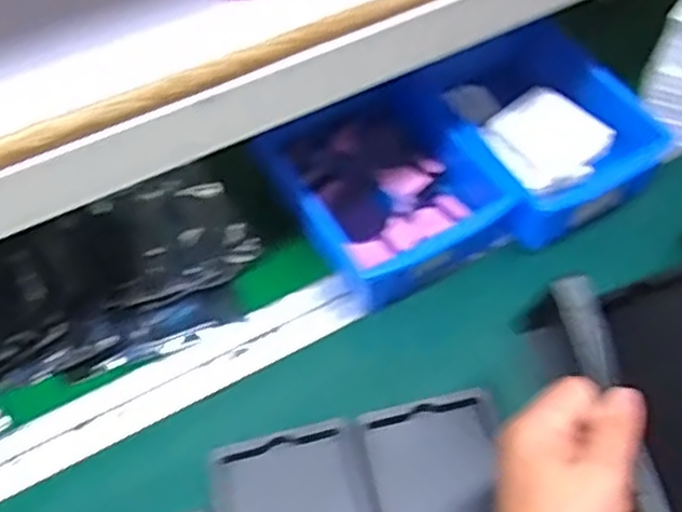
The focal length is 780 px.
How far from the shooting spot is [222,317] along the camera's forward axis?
578mm

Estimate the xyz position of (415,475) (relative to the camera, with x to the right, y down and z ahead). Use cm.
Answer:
(4.8, 14.1, 49.0)

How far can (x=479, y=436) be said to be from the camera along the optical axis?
506mm

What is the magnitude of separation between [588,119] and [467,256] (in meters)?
0.144

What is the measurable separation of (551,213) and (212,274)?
0.248 meters

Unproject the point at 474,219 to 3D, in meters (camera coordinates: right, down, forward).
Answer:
(0.091, -0.024, 0.523)

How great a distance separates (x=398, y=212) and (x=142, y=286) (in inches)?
7.60

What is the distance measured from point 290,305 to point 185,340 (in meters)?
0.078

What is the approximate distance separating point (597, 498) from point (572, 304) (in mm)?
105

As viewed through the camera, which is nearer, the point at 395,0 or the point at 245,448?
the point at 395,0

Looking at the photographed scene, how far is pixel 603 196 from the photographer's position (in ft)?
1.878

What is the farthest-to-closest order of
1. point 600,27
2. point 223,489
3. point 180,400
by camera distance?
1. point 600,27
2. point 180,400
3. point 223,489

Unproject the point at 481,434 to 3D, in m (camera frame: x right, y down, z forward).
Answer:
(0.094, 0.119, 0.506)

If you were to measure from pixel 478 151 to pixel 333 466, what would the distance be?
24.9 centimetres

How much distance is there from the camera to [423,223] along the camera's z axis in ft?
1.968

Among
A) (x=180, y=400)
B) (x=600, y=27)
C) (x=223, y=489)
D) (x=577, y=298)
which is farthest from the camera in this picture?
(x=600, y=27)

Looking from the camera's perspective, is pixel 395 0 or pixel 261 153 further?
pixel 261 153

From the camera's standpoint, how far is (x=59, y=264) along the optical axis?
21.60 inches

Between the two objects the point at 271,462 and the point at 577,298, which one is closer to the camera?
the point at 577,298

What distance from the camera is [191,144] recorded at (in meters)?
0.656

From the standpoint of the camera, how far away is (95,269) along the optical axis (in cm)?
56.2

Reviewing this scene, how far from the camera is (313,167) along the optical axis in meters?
0.627

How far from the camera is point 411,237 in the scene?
59.1 cm
